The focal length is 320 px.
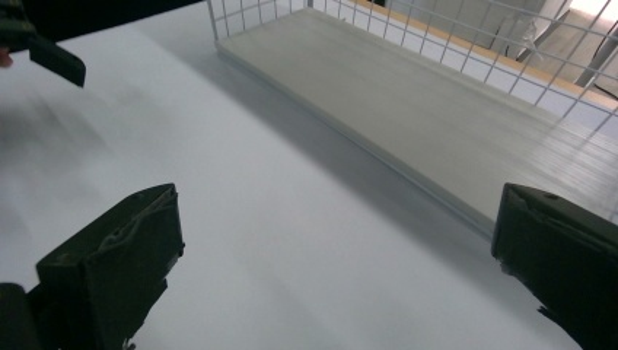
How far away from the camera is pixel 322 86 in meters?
0.308

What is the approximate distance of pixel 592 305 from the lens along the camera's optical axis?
6.2 cm

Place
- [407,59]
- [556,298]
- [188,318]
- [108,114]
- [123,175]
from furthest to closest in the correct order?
[407,59] > [108,114] > [123,175] > [188,318] > [556,298]

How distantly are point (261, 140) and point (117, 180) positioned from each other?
0.120 meters

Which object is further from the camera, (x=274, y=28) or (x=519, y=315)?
(x=274, y=28)

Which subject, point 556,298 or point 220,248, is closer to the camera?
point 556,298

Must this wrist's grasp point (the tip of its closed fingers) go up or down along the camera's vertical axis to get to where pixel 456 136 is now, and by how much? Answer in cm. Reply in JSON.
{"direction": "up", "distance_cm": 3.9}

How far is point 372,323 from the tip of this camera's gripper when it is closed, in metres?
0.112

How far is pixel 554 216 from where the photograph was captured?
0.232 ft

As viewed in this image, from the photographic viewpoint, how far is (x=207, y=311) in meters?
0.188

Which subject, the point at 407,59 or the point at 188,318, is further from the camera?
the point at 407,59

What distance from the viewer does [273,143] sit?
278 millimetres

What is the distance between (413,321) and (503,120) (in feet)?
0.653

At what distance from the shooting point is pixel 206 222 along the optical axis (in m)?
0.227

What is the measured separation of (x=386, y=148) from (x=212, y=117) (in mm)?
164

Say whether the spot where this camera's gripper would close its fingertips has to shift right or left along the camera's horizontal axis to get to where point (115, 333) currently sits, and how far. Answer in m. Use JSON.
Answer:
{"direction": "left", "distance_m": 0.046}

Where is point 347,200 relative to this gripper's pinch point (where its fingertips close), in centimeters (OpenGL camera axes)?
(2.1, -1.3, -12.8)

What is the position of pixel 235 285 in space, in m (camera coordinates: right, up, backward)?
(-0.046, -0.069, -0.199)

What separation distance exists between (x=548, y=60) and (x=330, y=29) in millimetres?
1624

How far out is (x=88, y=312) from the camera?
5.5 cm

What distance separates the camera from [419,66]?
0.334 metres

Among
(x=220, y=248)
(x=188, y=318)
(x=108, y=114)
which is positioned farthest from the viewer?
(x=108, y=114)

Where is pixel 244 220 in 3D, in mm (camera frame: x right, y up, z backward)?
(-46, -33, -228)

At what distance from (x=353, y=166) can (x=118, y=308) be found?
21.6cm

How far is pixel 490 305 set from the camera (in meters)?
0.192

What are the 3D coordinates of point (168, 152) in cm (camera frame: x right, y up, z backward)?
(-12.0, 1.9, -27.1)

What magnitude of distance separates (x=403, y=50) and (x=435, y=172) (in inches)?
7.19
